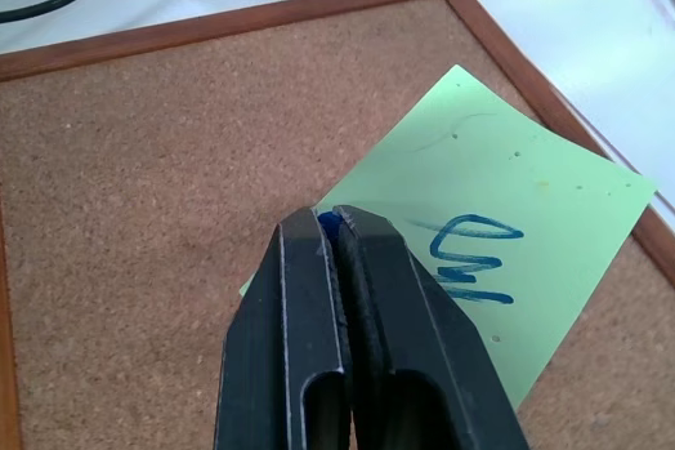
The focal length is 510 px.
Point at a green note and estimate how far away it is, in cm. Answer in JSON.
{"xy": [486, 239], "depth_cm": 10.4}
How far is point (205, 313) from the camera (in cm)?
19.6
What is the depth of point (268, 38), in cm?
28.5
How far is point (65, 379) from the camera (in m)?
0.179
